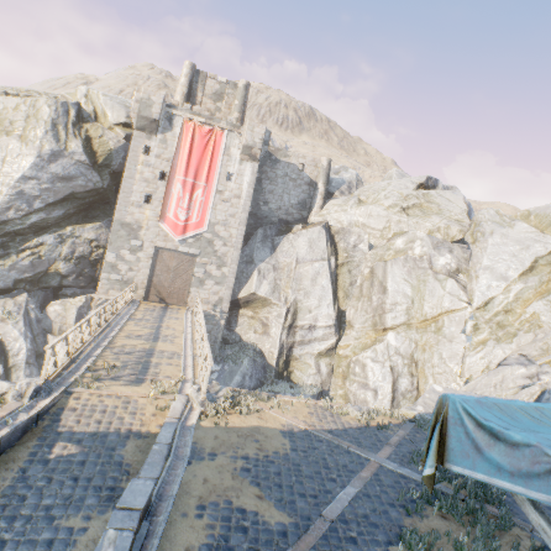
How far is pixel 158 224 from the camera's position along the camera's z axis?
29.6 meters

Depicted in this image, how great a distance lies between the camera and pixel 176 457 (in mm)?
9414

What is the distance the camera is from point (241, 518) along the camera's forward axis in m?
7.74

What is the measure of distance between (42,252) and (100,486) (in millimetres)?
23710

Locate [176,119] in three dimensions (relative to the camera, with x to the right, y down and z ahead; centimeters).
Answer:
(-715, -1152, 2918)

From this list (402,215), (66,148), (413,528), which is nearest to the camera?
(413,528)

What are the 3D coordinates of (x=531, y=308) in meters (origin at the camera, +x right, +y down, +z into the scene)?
(15.06, 1.92, 21.79)

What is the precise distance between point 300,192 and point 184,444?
89.7 feet

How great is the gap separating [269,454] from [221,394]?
10.8 ft

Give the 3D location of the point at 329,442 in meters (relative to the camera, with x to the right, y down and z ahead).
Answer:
(1.57, 4.67, 11.45)

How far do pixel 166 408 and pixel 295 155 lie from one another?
26864 mm

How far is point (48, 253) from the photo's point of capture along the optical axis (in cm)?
2892

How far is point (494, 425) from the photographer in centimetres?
534

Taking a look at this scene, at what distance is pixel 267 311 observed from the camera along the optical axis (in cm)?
3104

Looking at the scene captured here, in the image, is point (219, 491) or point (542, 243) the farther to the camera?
point (542, 243)

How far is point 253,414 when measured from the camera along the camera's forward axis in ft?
41.5

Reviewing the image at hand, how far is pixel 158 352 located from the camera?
1724 centimetres

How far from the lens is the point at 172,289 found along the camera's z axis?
30.3m

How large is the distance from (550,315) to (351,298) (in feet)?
44.0

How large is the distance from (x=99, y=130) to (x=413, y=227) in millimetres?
25186

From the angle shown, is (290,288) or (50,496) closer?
(50,496)

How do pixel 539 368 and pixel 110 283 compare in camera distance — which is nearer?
pixel 539 368

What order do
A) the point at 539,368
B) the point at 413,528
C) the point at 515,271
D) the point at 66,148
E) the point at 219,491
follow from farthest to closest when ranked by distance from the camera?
1. the point at 66,148
2. the point at 515,271
3. the point at 539,368
4. the point at 219,491
5. the point at 413,528
